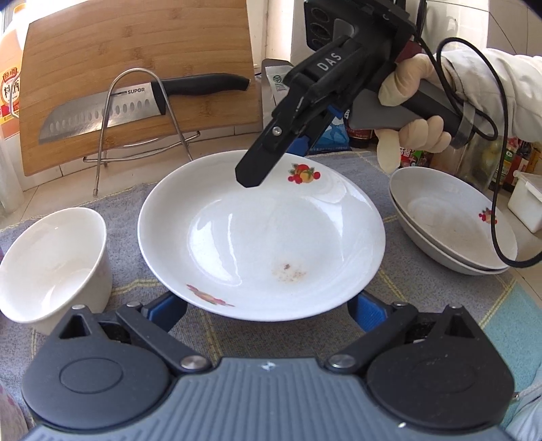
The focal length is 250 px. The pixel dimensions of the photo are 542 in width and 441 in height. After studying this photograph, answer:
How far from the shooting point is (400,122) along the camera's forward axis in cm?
17.0

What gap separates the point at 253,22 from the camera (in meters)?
0.39

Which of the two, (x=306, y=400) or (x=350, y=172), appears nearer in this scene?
(x=306, y=400)

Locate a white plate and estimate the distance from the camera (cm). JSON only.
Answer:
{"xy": [261, 234], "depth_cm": 19.7}

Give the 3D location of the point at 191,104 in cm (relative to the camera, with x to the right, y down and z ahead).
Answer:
(-10.2, -15.7, 29.0)

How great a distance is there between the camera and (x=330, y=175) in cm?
21.3

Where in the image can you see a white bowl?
(51, 265)

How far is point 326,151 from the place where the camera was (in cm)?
38.4

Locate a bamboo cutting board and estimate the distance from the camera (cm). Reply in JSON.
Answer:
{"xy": [136, 51], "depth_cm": 23.7}

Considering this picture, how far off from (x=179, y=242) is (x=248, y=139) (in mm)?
297

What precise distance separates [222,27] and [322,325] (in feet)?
1.25

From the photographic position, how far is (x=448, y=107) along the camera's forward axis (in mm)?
152

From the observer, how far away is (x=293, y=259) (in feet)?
0.59

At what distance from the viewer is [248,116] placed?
329 mm

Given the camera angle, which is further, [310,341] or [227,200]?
[227,200]

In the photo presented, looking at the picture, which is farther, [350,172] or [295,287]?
[350,172]

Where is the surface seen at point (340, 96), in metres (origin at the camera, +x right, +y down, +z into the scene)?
(0.049, -0.090, 0.155)

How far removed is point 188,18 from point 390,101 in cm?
29.5

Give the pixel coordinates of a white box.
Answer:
[528,207]

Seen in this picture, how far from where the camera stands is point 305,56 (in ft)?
1.28

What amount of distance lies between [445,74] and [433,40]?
34.4 centimetres

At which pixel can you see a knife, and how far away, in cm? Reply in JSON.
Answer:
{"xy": [136, 105], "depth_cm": 25.6}
